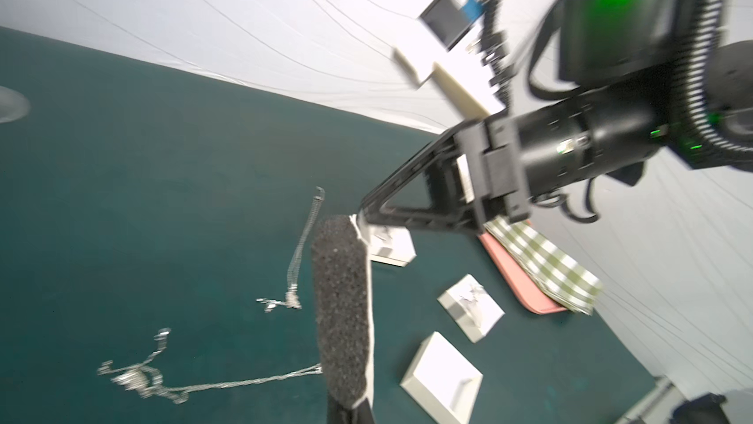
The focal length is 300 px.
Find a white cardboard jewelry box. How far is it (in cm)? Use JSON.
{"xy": [441, 381], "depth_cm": 36.4}
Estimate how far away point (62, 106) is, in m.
0.37
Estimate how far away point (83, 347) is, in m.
0.24
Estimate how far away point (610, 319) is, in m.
0.66
